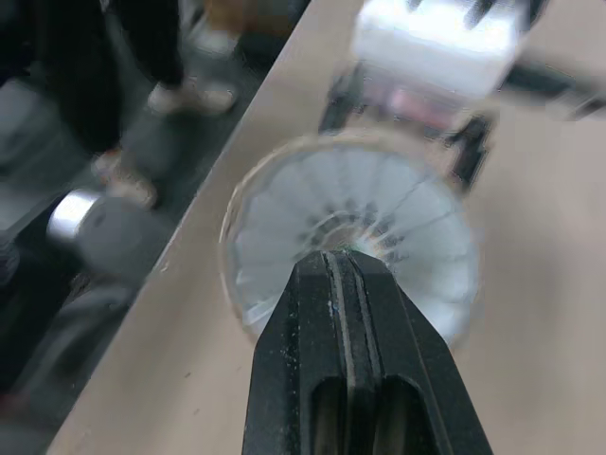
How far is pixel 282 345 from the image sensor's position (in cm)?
6.3

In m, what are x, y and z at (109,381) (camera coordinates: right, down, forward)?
(-0.103, 0.080, 0.194)

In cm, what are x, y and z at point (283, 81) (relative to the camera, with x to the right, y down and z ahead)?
(-1.7, -11.9, 29.8)

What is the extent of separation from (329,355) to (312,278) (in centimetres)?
1.9

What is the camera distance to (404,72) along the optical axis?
107mm

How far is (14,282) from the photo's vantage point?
0.275 metres

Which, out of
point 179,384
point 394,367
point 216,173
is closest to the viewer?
point 394,367

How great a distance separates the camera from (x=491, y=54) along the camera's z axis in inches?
3.90

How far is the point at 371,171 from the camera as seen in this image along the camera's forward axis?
0.105 meters

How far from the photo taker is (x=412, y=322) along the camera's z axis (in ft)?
0.221

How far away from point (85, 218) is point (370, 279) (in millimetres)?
327

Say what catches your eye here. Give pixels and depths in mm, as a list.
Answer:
- shuttlecock (350, 228): 109 mm

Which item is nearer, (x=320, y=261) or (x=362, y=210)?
(x=320, y=261)

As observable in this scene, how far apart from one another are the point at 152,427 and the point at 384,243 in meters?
0.158

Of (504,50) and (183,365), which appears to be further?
(183,365)

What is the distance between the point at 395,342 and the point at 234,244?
5.6cm

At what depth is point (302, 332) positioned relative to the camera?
0.062 meters

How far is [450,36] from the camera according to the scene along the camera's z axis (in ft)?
0.322
